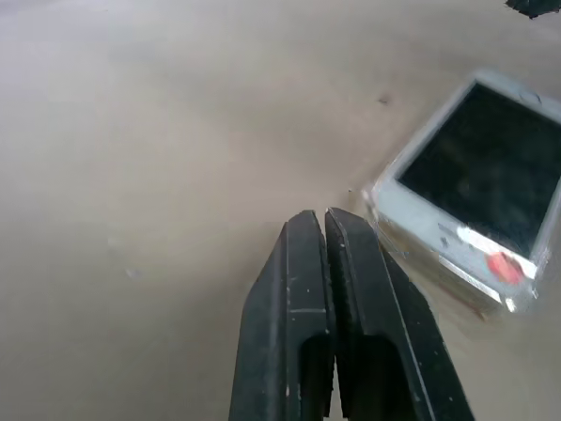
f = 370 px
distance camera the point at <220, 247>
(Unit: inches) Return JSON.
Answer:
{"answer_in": 4.1}
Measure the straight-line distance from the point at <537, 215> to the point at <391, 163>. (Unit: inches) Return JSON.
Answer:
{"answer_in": 2.1}
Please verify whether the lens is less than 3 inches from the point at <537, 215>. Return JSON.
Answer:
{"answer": false}
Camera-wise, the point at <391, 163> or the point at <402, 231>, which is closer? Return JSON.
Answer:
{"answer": "point at <402, 231>"}
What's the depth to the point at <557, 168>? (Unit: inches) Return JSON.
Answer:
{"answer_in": 5.6}
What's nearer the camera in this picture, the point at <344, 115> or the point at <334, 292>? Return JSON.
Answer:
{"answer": "point at <334, 292>"}
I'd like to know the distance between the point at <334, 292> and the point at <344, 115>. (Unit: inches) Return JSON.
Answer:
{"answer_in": 4.0}
